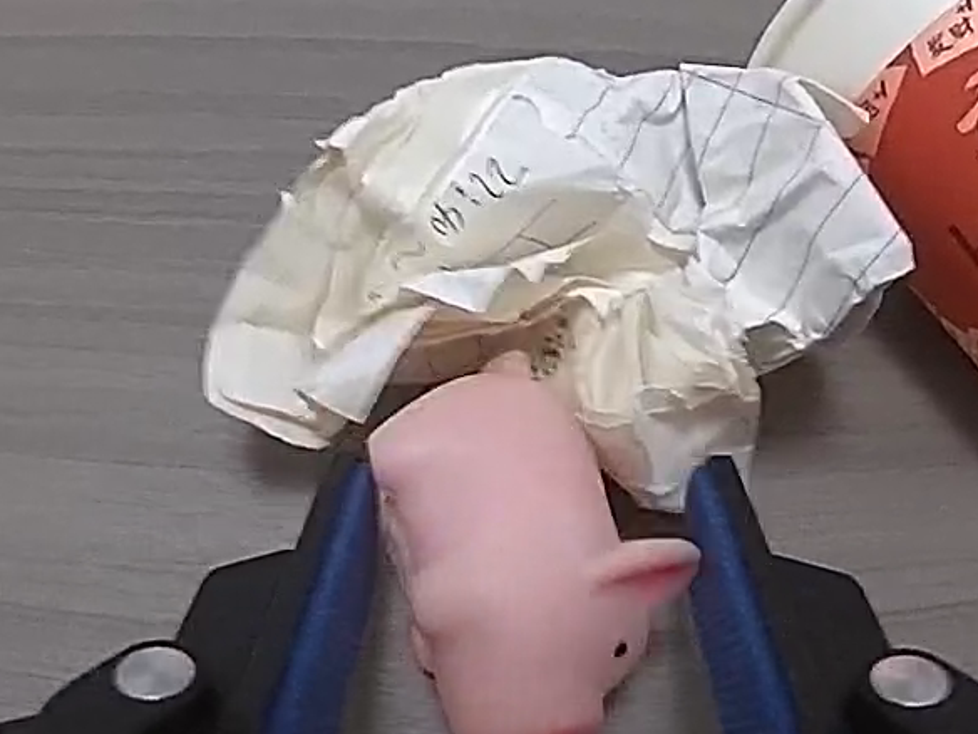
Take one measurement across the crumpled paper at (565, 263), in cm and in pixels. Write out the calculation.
True span ~ 7.7 cm
Edges: (273, 213), (852, 312)
Span in pixels = sqrt((852 - 273)**2 + (312 - 213)**2) = 587 px
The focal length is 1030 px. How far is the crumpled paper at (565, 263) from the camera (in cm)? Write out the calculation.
Distance from the camera = focal length * true span / span in pixels = 1030 * 7.7 / 587 = 13.5 cm
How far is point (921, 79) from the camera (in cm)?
13.8
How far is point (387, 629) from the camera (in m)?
0.13
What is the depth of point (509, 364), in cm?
13.0
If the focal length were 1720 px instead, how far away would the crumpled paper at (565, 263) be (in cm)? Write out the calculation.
Distance from the camera = focal length * true span / span in pixels = 1720 * 7.7 / 587 = 22.6 cm
